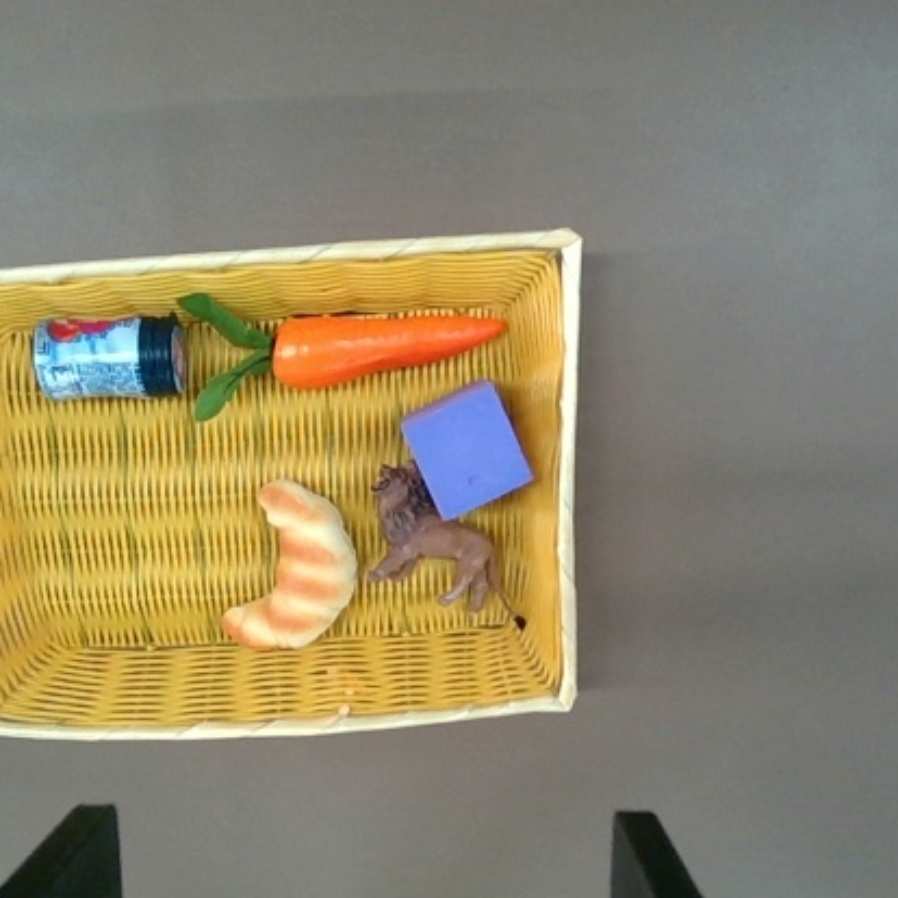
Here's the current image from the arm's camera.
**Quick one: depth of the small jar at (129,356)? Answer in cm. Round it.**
Around 48 centimeters

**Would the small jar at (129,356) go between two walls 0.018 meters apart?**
No

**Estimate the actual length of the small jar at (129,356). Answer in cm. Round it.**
Around 8 centimeters

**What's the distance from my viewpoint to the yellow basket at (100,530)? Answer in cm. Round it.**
Around 56 centimeters

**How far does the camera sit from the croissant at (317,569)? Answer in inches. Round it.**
Around 21 inches

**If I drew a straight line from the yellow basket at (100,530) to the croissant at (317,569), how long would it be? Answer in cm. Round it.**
Around 15 centimeters

